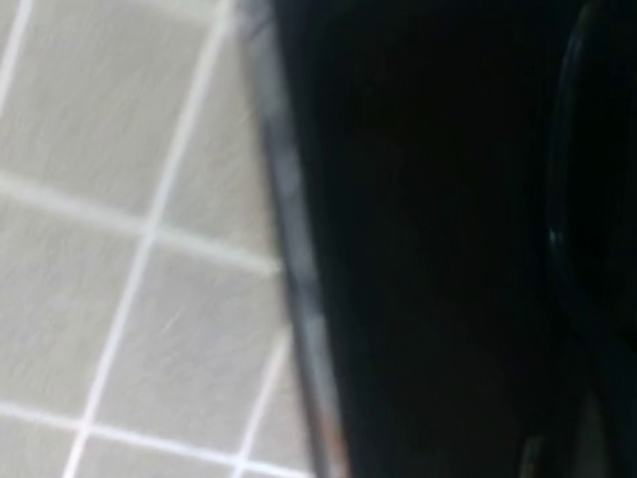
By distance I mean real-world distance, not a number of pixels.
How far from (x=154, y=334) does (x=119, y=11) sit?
0.077m

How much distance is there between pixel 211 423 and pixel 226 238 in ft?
0.160

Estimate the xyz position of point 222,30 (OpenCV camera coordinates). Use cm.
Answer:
(-2.2, -4.8, 18.8)

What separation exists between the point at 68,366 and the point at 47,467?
0.027 metres

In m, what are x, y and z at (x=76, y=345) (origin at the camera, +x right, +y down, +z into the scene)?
(-0.059, 0.026, 0.198)

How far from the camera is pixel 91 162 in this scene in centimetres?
19.0

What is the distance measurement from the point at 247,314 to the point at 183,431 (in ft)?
0.113

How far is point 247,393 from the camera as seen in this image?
0.682ft

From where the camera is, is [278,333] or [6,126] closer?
[6,126]

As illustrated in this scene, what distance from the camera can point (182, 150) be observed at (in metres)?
0.193

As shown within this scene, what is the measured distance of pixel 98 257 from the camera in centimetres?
19.5

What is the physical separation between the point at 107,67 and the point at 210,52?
23mm

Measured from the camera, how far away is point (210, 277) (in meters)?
0.200

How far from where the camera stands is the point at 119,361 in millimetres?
200

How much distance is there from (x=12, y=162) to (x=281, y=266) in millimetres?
67

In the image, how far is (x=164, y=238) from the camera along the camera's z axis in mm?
196

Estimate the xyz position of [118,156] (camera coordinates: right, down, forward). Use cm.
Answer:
(-4.7, -1.9, 19.1)

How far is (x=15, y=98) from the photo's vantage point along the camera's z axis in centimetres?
18.4

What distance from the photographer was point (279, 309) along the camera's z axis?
0.205 meters
